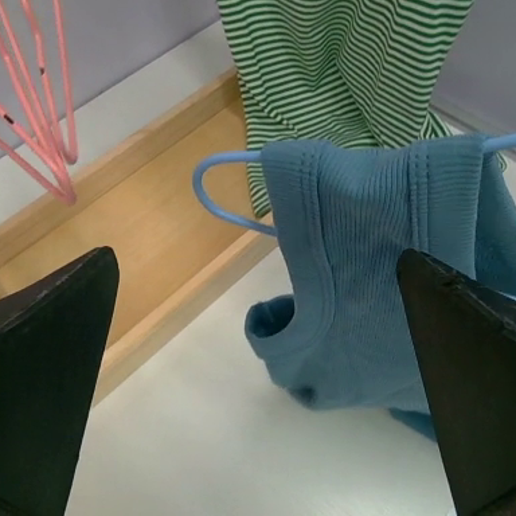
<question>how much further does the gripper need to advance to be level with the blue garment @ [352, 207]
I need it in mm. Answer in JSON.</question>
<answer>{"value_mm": 17}</answer>
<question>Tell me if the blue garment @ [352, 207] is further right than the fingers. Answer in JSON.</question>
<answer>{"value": true}</answer>
